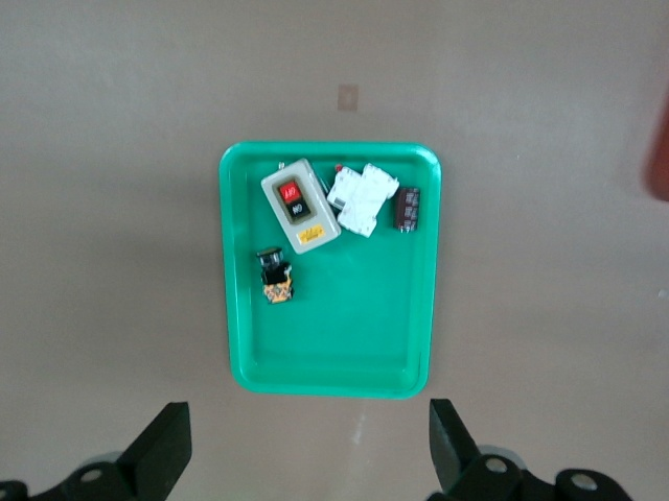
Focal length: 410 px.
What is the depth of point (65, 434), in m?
0.624
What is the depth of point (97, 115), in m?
0.505
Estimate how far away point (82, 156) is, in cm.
51.9
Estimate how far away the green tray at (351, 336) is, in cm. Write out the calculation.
Physical span: about 33.1 cm
Edge pixels: (324, 395), (331, 142)
Apparent span = sqrt((331 - 324)^2 + (395 - 142)^2) = 253 px
Distance = focal length * physical span / apparent span = 410 * 33.1 / 253 = 53.6 cm
